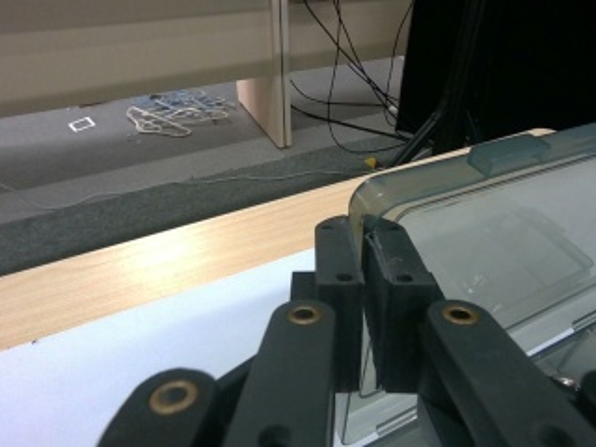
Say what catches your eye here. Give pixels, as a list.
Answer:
- lid (526, 224)

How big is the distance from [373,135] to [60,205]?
1.306m

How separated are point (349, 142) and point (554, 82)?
912mm

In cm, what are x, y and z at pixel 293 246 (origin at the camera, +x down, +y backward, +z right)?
(2.0, -35.6, -0.3)

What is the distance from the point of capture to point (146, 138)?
1.870m

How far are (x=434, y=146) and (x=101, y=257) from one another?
129.2 cm

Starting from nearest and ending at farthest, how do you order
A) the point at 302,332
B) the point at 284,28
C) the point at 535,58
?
the point at 302,332, the point at 535,58, the point at 284,28

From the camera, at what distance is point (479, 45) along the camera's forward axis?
1.149m

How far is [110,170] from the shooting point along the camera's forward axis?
1662 mm

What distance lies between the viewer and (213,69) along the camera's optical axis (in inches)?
58.39

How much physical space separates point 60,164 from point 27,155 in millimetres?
185

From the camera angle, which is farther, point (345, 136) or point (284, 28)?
point (345, 136)

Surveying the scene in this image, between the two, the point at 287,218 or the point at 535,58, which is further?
the point at 535,58

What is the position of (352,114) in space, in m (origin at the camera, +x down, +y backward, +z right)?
(-0.555, -2.046, 0.284)

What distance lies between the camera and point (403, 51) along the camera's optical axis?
1645 millimetres

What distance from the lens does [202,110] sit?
6.755 ft

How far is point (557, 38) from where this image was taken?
3.258ft

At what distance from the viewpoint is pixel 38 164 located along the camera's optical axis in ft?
5.558
